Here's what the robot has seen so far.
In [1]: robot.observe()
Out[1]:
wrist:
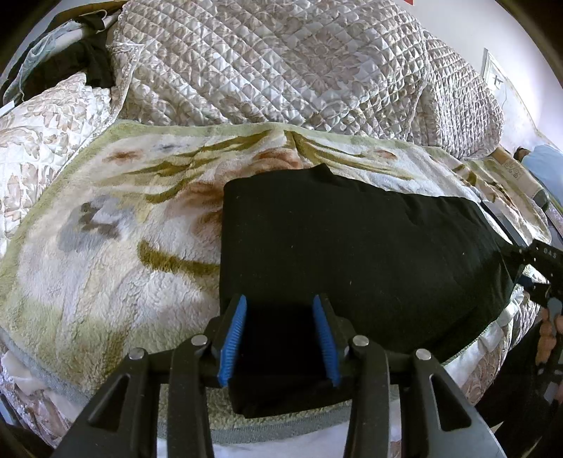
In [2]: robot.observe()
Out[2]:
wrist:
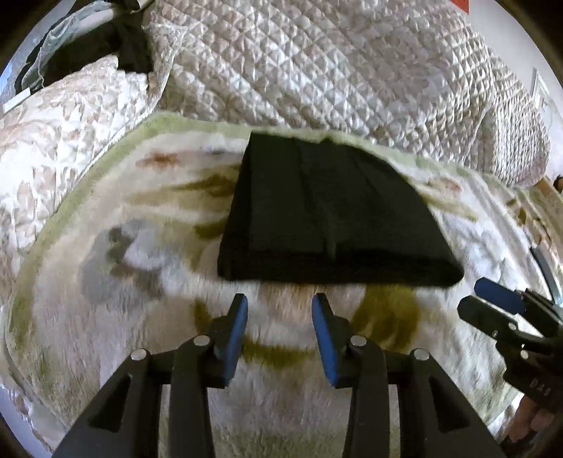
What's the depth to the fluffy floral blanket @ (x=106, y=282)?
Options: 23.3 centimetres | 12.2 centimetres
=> 12.2 centimetres
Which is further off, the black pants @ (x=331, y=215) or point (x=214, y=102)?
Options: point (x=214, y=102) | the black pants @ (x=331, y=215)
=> point (x=214, y=102)
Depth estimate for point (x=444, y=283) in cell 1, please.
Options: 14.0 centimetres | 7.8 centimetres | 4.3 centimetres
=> 14.0 centimetres
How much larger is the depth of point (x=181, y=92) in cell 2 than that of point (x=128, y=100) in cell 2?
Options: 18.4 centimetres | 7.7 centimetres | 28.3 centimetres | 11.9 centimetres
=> 7.7 centimetres
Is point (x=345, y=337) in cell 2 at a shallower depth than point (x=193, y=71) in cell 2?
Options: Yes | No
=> Yes
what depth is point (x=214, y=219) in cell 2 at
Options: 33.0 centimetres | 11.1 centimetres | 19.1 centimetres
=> 19.1 centimetres
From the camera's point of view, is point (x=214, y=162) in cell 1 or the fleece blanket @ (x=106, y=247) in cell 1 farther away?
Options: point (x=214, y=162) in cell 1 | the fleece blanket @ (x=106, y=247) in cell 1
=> point (x=214, y=162) in cell 1
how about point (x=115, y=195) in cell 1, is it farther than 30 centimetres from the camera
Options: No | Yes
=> No
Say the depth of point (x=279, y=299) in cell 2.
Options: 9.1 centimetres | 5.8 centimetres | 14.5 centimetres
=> 14.5 centimetres
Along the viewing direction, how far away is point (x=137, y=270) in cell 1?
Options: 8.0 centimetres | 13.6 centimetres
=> 13.6 centimetres
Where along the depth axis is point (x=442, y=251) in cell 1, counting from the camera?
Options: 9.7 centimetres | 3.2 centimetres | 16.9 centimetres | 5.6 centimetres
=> 16.9 centimetres
